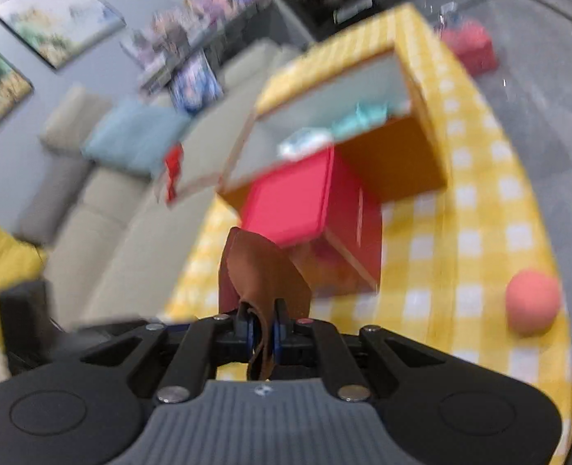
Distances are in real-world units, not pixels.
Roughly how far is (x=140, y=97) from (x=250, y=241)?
1947 millimetres

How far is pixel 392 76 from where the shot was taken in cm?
42.4

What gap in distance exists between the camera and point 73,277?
0.971m

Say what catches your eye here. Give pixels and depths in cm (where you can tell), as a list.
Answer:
- big orange box (388, 161): 31.8 cm
- red-lidded tub (311, 210): 27.4 cm
- brown suede-like soft pouch (259, 272)
- pink round sponge (532, 301)

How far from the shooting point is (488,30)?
3.417 feet

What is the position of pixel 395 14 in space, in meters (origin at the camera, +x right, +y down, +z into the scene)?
(0.362, -0.690, 0.754)

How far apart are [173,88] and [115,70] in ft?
1.644

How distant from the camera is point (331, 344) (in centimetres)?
8.8

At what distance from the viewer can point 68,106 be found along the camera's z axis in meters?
1.196

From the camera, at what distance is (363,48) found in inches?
28.17

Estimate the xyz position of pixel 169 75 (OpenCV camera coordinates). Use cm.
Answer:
(-68.3, -95.0, 158.1)

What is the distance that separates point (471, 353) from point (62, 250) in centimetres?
131.0

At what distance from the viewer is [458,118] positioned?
1.210 feet

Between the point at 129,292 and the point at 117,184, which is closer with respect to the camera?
the point at 129,292

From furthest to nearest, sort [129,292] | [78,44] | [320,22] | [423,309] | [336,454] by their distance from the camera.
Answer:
1. [320,22]
2. [78,44]
3. [129,292]
4. [423,309]
5. [336,454]

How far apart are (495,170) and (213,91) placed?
1.401 m

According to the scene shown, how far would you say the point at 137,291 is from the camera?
0.704 meters

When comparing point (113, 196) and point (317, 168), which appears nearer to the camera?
point (317, 168)
